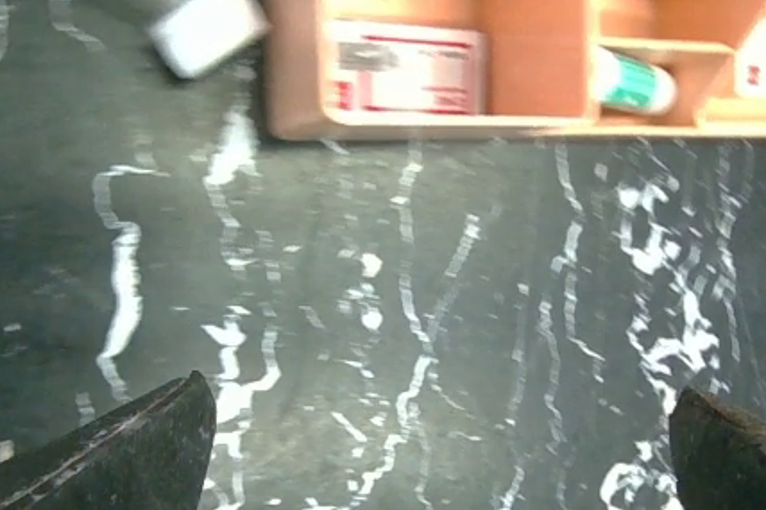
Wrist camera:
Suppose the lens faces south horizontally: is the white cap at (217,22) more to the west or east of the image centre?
east

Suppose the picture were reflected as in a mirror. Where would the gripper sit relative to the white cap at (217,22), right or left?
left

